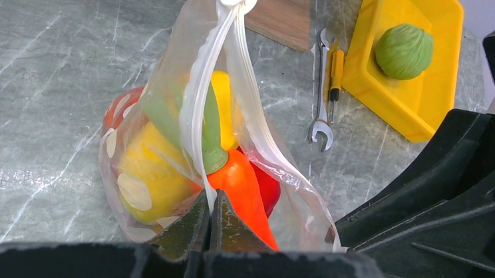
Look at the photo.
The distance between the camera and the carrot seen at 233,179 comes out to 162mm.
The real width of the green cabbage seen at 405,43 is roughly 98mm.
As the crow flies, the green cabbage seen at 405,43 to the carrot seen at 233,179 is 506mm.
Seen from the camera, the green cabbage seen at 405,43 lies at a depth of 498mm.
